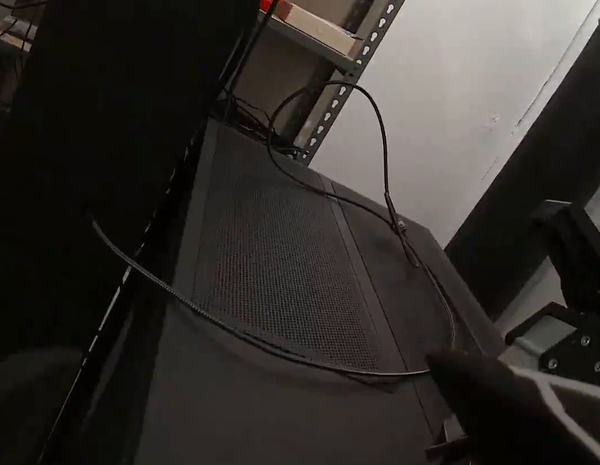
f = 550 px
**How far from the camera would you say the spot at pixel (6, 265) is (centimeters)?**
46.7 centimeters.

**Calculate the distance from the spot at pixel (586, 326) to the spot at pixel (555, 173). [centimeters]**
153.5 centimeters.

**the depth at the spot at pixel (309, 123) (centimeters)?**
160.0 centimeters.

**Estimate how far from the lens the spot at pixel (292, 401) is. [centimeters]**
28.5 centimeters.

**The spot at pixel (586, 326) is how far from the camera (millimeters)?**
248 millimeters.

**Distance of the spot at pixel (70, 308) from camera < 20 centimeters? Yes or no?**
No.

